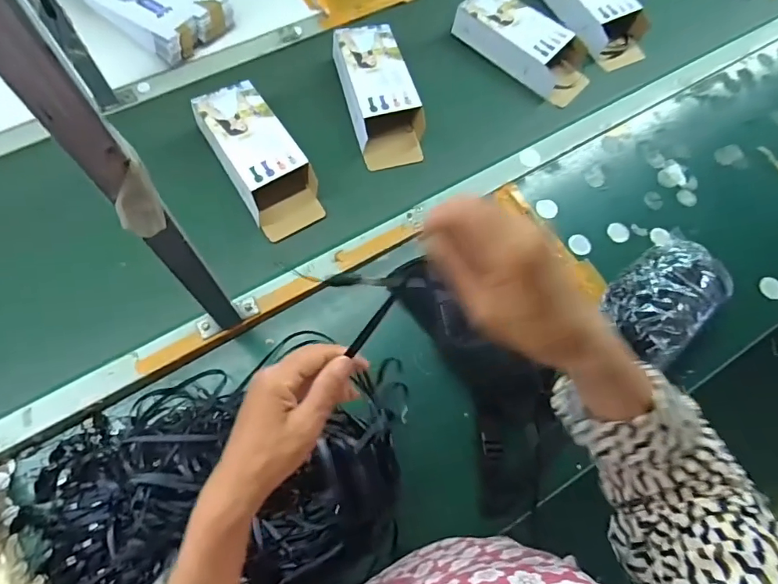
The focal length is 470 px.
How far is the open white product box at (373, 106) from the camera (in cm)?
78.1
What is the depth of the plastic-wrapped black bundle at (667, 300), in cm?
65.9
